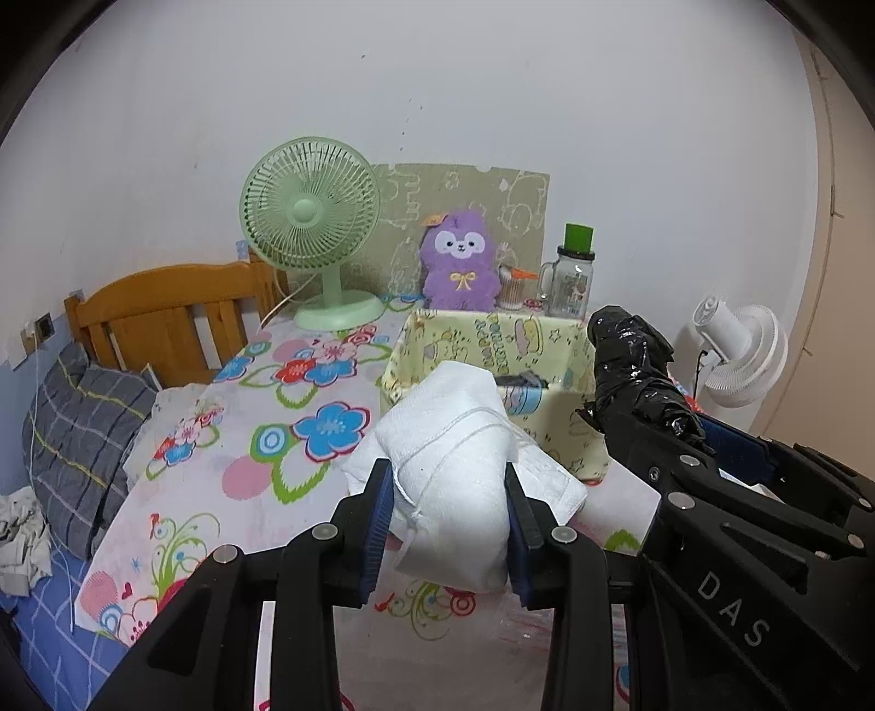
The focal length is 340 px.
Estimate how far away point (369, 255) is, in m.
0.67
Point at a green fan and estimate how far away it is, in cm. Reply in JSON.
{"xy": [311, 198], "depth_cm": 39.4}
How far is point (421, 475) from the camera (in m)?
0.10
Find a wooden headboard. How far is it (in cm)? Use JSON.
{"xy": [165, 302], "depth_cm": 64.4}
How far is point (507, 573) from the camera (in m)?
0.09
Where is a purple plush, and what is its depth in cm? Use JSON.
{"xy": [457, 250], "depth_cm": 57.0}
